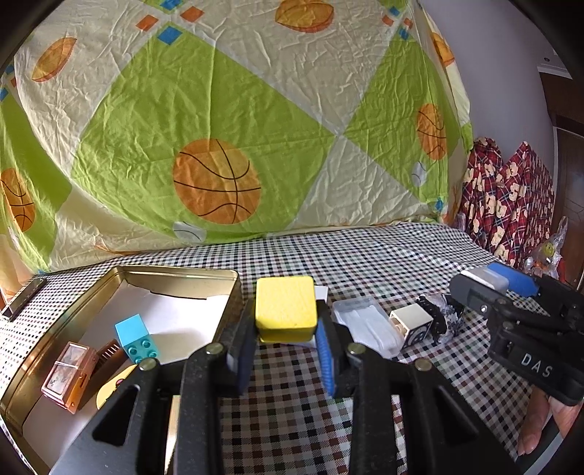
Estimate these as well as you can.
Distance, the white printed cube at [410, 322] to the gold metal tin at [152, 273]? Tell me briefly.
Around 31.2 centimeters, point to point.
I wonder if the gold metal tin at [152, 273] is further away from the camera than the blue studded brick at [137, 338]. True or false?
True
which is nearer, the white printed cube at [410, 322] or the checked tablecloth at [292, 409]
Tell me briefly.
The checked tablecloth, I think.
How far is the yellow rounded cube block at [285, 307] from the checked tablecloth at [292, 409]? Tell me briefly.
roughly 10.7 centimeters
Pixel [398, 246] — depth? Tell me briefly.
40.3 centimeters or so.
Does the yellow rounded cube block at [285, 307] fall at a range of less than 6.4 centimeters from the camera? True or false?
False
